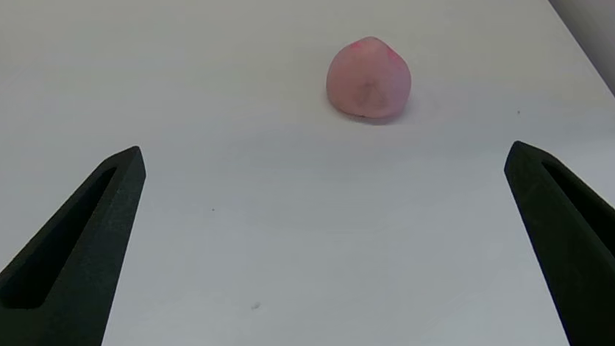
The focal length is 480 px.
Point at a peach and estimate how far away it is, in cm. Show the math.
Location: (369, 78)
Endpoints: (329, 68), (411, 89)
Size in the image = sqrt((411 - 329)^2 + (89 - 68)^2) = 85 px
Real size ≈ 6.8 cm
Depth = focal length * real size / size in the image = 480 * 6.8 / 85 = 38.4 cm
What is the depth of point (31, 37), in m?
0.442
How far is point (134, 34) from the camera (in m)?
0.450
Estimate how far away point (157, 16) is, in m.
0.471
